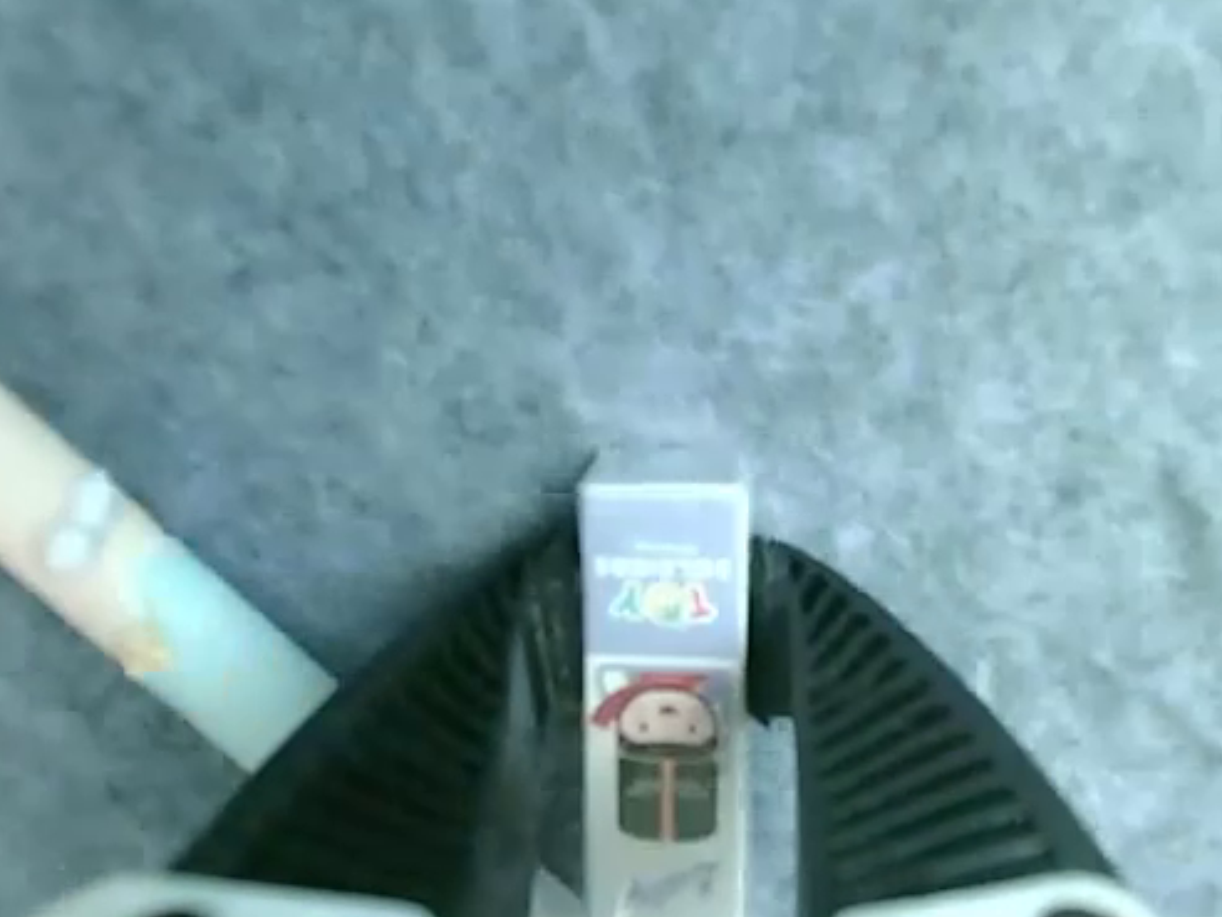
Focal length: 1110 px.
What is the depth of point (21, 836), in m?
0.133
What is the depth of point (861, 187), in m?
0.108
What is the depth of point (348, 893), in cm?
7.6
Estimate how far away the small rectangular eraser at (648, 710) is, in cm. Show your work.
Real span ≈ 1.6 cm
Endpoints: (583, 710), (742, 710)
Span in the image = 742 - 583 = 159 px
Distance from the camera = focal length × real span / span in the image = 1110 × 1.6 / 159 = 11.2 cm
